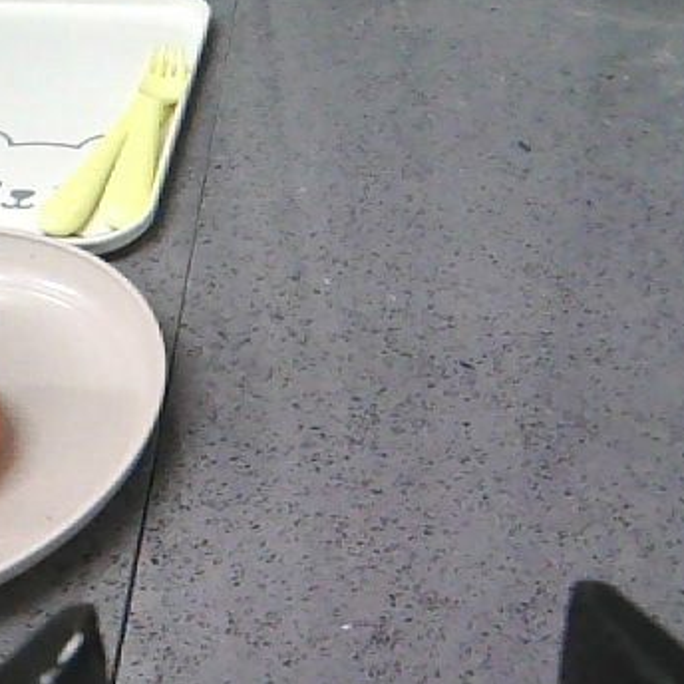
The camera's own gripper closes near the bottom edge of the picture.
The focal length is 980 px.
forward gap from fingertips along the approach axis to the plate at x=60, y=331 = 29.7 centimeters
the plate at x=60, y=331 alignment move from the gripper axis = left: 11.7 centimeters and down: 4.7 centimeters
